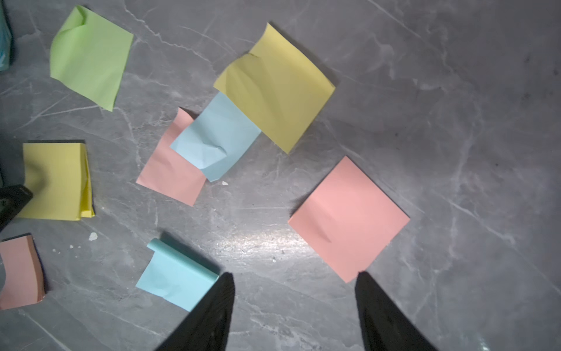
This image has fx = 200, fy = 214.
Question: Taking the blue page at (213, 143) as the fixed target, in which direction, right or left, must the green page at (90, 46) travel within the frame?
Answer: right

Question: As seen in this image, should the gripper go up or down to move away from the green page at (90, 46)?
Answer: down

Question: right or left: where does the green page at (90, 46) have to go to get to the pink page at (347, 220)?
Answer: right

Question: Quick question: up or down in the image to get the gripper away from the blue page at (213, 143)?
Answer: down

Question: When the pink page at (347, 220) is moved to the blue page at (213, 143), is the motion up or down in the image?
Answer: up

